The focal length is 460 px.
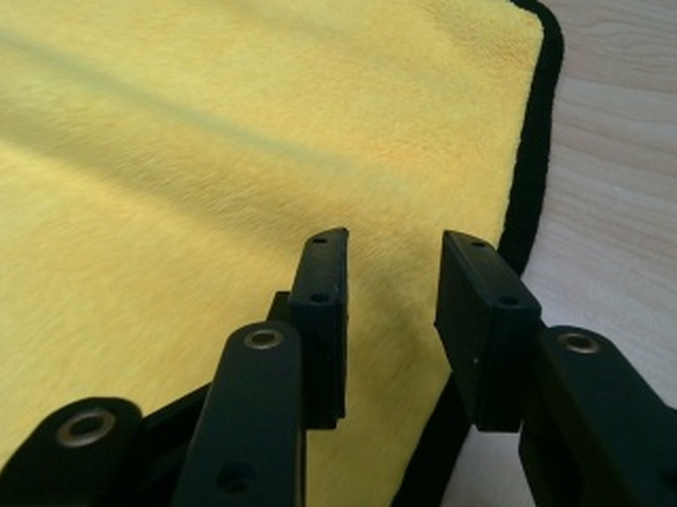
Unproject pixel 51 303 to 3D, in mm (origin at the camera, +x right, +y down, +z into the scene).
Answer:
(-75, 13, 123)

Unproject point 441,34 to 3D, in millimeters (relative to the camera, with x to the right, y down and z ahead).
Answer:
(40, -85, 176)

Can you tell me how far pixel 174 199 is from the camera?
0.13m

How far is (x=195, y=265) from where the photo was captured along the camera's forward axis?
0.11 meters

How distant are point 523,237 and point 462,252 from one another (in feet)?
0.18

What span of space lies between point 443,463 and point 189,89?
0.14m

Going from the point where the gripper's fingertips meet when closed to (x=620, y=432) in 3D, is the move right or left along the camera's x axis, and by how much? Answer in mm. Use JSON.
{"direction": "right", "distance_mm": 18}

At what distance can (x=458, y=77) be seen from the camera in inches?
6.50

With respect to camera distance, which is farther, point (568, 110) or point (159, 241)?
point (568, 110)

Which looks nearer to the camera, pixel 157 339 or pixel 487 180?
pixel 157 339

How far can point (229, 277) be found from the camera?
0.11 m

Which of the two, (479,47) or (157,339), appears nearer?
(157,339)

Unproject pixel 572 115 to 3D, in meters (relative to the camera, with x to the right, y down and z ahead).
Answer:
(0.082, -0.049, 0.158)

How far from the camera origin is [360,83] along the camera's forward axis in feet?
0.53

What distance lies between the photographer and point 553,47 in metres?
0.17

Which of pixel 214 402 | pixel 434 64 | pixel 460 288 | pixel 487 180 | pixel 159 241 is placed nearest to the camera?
pixel 214 402

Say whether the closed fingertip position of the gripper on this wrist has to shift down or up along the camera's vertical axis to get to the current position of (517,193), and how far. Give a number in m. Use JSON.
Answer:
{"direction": "up", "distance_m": 0.025}

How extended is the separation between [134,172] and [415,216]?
0.08 meters

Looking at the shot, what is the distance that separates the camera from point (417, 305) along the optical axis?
0.350 ft

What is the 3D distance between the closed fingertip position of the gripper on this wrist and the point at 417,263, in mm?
8

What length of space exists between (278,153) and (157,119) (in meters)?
0.04

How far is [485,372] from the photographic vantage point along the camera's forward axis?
0.241 ft

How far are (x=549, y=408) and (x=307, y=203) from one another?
7.9 cm

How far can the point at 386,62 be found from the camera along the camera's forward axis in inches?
6.61

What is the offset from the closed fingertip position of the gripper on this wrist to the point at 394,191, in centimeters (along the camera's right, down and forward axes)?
(0.3, -2.4, 1.8)

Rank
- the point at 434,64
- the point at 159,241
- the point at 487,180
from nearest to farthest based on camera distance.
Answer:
the point at 159,241
the point at 487,180
the point at 434,64

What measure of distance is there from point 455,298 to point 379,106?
9.3cm
